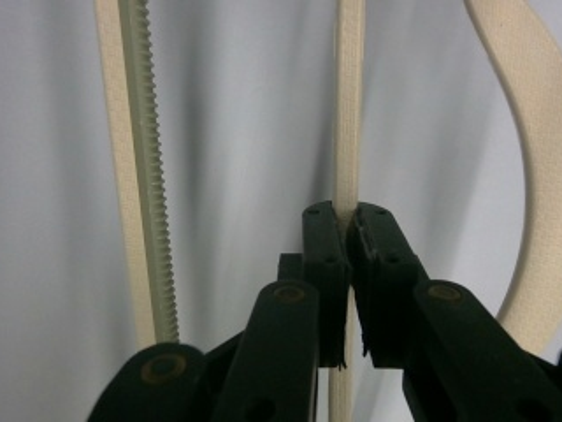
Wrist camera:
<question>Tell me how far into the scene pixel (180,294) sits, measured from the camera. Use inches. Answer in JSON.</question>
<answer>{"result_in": 6.4}</answer>
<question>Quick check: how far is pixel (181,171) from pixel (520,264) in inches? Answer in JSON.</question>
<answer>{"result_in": 4.8}</answer>
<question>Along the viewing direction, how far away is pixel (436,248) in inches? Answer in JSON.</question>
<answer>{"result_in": 7.3}</answer>
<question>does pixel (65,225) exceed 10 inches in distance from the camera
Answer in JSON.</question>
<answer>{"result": false}</answer>
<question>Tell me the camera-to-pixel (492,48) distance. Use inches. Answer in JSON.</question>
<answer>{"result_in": 2.9}</answer>
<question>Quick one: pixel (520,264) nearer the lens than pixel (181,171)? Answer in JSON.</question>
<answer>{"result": true}</answer>
